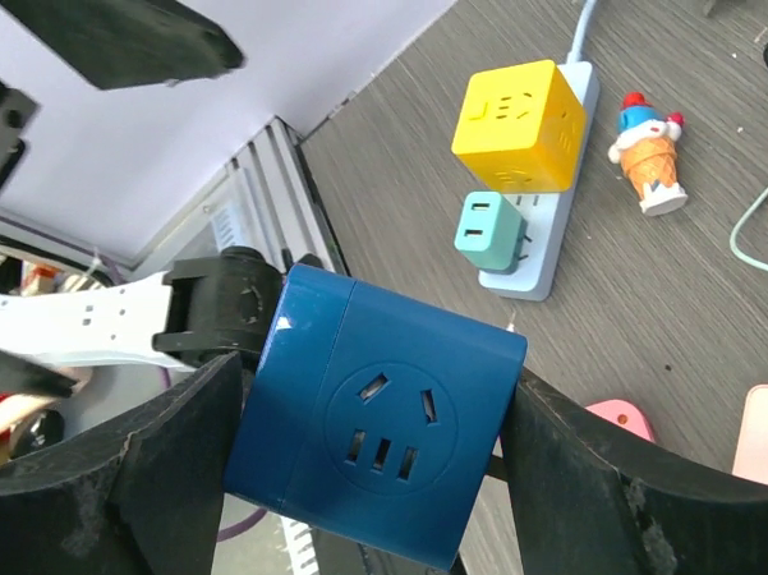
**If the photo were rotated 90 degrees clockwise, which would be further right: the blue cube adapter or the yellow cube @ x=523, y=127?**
the yellow cube

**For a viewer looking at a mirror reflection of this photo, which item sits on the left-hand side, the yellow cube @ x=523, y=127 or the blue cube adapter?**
the yellow cube

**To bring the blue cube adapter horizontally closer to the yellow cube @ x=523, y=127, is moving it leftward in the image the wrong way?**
yes

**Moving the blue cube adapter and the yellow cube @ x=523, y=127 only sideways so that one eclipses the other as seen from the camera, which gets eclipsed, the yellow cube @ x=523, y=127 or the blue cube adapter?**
the yellow cube

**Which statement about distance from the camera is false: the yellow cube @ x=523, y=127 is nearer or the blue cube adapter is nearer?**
the yellow cube is nearer

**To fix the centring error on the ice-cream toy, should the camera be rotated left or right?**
right

